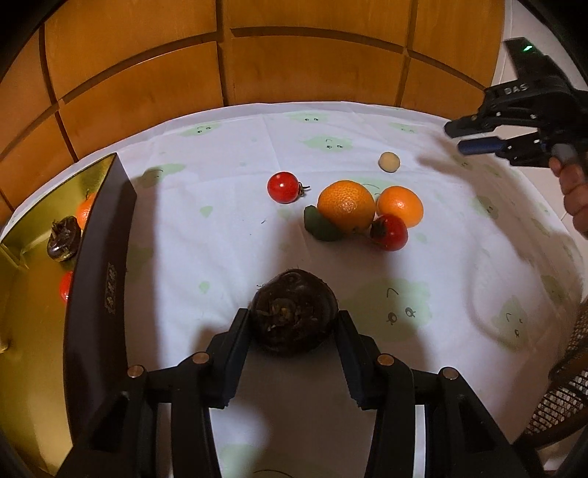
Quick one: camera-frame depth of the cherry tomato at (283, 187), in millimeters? 171 mm
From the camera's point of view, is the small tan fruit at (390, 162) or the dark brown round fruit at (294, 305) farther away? the small tan fruit
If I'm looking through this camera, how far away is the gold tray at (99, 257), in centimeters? 10.1 cm
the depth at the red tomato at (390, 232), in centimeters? 14.6 cm
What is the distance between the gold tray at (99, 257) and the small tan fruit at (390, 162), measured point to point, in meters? 0.279 m
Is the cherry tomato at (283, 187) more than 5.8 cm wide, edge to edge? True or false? false
